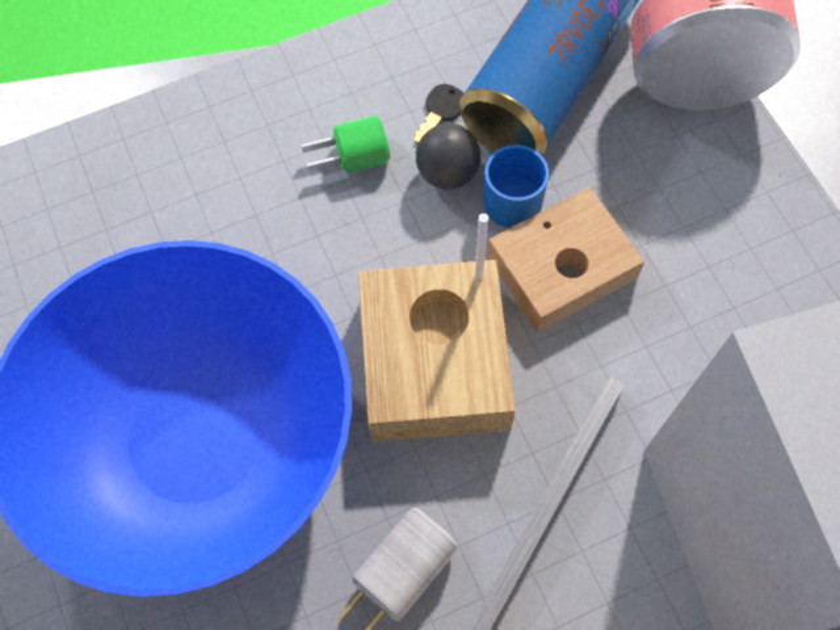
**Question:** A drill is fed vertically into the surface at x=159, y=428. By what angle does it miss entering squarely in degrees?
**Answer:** 0°

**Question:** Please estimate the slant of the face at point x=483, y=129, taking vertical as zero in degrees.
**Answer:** 0°

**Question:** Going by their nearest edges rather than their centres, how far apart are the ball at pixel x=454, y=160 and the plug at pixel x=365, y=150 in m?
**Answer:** 0.015 metres

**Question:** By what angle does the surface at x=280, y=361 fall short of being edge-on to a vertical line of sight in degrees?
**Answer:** 49°

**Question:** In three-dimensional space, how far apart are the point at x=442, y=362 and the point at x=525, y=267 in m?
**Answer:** 0.071 metres

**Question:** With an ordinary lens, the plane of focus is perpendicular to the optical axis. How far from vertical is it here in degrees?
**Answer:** 67°

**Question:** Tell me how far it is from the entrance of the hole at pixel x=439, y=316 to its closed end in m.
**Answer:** 0.015 metres

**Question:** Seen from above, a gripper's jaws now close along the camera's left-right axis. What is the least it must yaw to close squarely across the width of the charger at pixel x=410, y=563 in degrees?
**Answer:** 43°

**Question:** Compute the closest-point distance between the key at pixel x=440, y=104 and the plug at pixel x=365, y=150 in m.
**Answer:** 0.016 metres

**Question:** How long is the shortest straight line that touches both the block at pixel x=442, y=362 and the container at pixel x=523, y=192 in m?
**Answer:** 0.035 metres

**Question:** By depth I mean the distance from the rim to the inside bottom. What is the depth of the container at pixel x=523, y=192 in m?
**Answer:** 0.029 metres

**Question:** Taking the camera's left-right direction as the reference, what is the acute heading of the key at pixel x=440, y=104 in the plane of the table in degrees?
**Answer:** 57°

